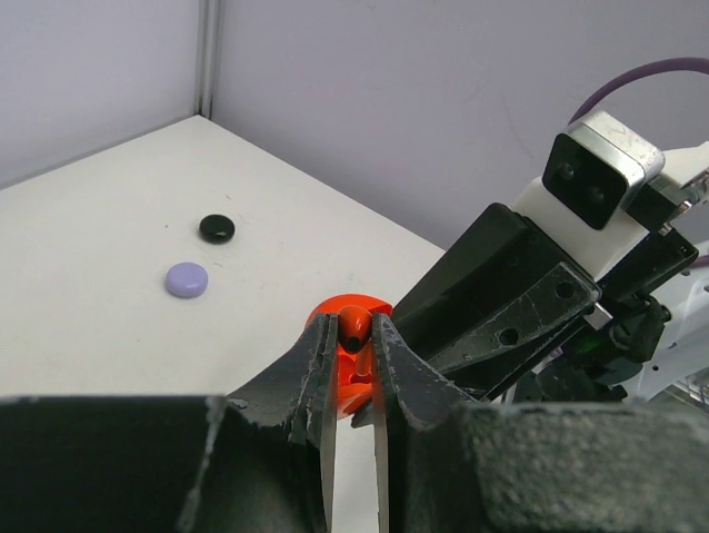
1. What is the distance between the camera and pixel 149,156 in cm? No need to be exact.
The distance between the lens and pixel 149,156 is 71 centimetres.
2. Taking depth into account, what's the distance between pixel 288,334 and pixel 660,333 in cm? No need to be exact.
Pixel 288,334 and pixel 660,333 are 38 centimetres apart.
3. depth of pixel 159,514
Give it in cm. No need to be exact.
Seen from the camera, pixel 159,514 lies at a depth of 3 centimetres.
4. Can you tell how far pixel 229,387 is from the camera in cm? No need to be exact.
Along the camera's viewing axis, pixel 229,387 is 47 centimetres out.
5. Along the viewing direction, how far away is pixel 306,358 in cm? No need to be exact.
The distance between the camera and pixel 306,358 comes out to 10 centimetres.
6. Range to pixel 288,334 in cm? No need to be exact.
From the viewpoint of this photo, pixel 288,334 is 54 centimetres away.
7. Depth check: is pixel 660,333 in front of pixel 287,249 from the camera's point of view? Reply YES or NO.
YES
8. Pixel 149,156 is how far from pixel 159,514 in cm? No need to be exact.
The straight-line distance between pixel 159,514 and pixel 149,156 is 78 centimetres.
